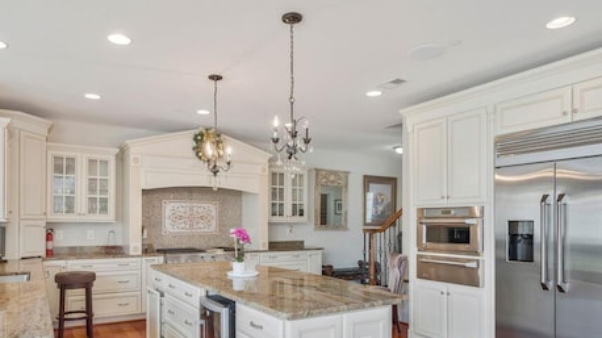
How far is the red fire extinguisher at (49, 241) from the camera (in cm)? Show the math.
Edges: (49, 228), (49, 257)
Physical size ~ 37.3 cm
Apparent size = 257 - 228 = 29 px
Focal length ~ 410 px
Distance from the camera = focal length * physical size / apparent size = 410 * 37.3 / 29 = 527.3 cm
